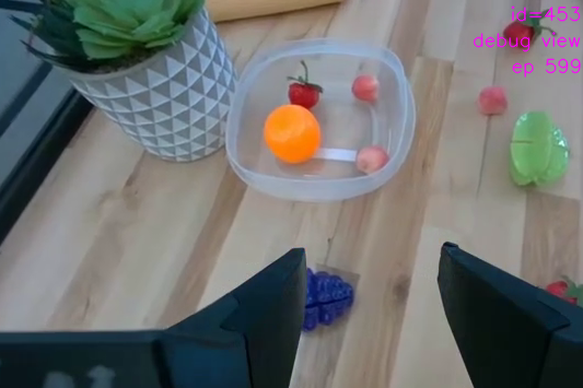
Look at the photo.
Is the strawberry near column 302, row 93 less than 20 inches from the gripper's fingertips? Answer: yes
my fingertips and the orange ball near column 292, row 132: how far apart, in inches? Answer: The separation between the fingertips and the orange ball near column 292, row 132 measures 9.1 inches.
